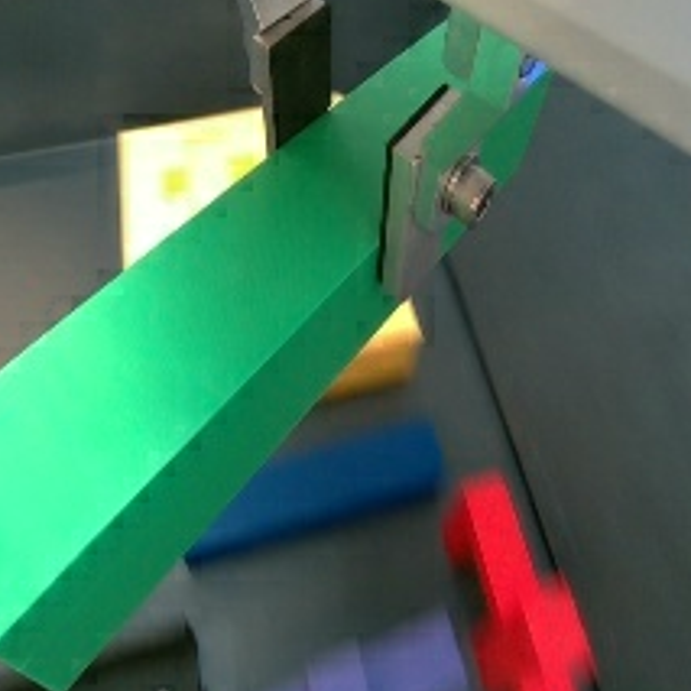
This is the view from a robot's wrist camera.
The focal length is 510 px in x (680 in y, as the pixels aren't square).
Input: What distance is the spot at pixel <653, 355> from the camera at in metres? Just the number.
Output: 0.37
Input: hey which is further back, the spot at pixel <218, 14> or the spot at pixel <420, 176>
Output: spot at pixel <218, 14>
Input: Next: depth of the spot at pixel <497, 400> minus depth of the spot at pixel <167, 416>. In metres, please. Just the number.
Output: 0.35
Input: The spot at pixel <322, 108> nearer to the lens than the spot at pixel <170, 416>?
Output: No.
Input: Taking depth into account, what's the distance between the spot at pixel <653, 355> and the spot at pixel <322, 108> in metres? Just the number.
Output: 0.31
